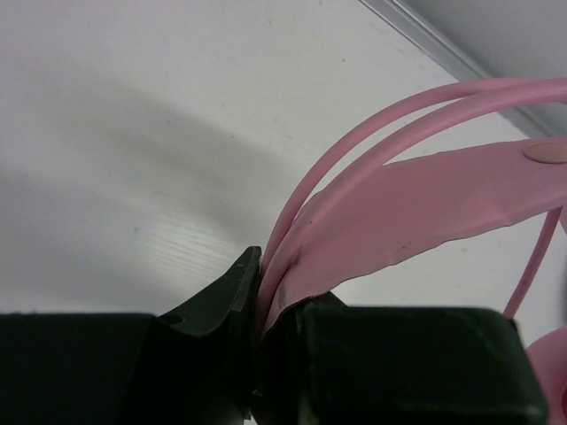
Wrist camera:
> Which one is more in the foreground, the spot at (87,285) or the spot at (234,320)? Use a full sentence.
Depth-wise, of the spot at (87,285) and the spot at (234,320), the nearer is the spot at (234,320).
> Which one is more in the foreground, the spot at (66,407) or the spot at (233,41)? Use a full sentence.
Depth-wise, of the spot at (66,407) and the spot at (233,41), the nearer is the spot at (66,407).
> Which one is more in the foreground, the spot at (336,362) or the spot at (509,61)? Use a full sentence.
Depth-wise, of the spot at (336,362) and the spot at (509,61), the nearer is the spot at (336,362).
